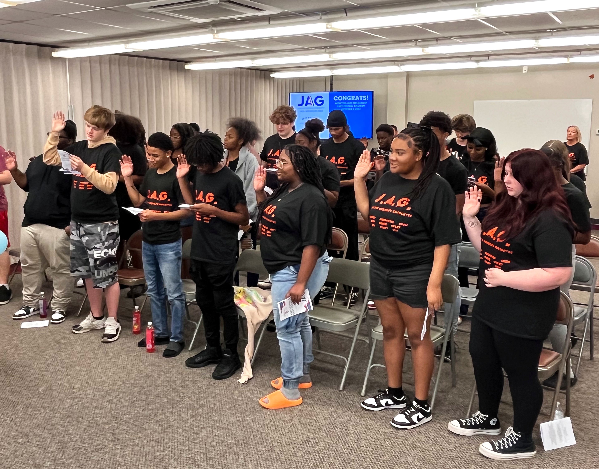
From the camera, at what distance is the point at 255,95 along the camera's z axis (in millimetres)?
10891

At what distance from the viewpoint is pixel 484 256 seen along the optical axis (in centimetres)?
271

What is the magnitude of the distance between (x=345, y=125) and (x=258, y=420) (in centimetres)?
291

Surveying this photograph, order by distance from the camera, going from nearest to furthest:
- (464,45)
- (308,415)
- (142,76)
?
(308,415)
(464,45)
(142,76)

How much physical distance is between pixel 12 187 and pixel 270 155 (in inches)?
155

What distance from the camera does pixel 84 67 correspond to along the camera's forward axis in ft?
26.0

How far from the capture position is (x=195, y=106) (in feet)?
31.8

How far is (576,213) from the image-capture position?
325 cm

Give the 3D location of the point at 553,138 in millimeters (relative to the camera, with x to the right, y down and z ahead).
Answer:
(4562, -1716, 9969)

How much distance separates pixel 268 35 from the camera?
18.7ft

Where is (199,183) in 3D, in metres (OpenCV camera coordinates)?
(-0.66, -0.34, 3.65)

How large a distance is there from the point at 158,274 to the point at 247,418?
1.39 meters

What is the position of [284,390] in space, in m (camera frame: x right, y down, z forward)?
(-0.09, 0.94, 3.34)

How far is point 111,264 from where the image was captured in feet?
14.1

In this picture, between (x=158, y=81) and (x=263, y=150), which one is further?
(x=158, y=81)

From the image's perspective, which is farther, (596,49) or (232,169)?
(596,49)

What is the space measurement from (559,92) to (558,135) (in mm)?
723

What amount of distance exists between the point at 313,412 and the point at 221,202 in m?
1.42

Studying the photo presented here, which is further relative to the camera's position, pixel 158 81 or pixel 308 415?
pixel 158 81

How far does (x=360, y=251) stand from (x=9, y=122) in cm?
484

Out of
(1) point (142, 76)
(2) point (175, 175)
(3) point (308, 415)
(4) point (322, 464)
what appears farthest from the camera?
(1) point (142, 76)

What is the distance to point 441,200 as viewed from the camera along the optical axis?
2787mm

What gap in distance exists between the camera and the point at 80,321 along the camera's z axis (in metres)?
4.80
